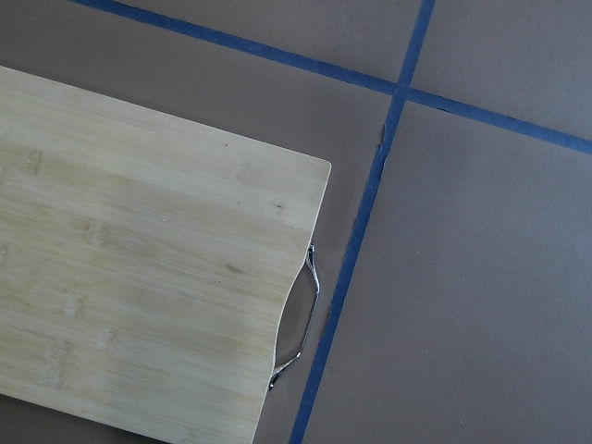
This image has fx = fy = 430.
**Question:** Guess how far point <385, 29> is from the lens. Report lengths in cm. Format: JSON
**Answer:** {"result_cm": 34.1}

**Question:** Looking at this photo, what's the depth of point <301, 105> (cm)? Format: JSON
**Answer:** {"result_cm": 34.0}

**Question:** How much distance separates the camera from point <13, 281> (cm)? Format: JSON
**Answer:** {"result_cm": 32.4}

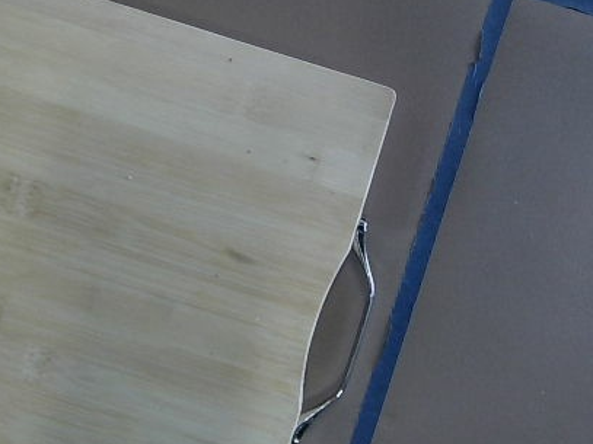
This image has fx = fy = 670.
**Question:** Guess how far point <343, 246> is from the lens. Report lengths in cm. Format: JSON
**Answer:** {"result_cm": 32.8}

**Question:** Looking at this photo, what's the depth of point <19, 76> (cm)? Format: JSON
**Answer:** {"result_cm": 33.1}

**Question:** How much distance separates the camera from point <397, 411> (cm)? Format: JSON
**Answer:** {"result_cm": 34.3}

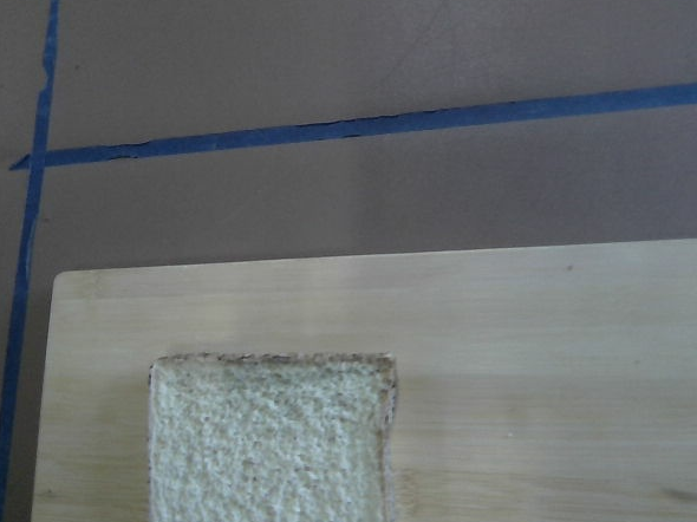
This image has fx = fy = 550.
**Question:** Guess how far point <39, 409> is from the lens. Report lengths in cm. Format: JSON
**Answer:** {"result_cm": 29.1}

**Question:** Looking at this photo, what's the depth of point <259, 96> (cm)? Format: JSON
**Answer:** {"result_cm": 30.2}

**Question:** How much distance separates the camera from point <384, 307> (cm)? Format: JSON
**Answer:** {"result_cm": 25.1}

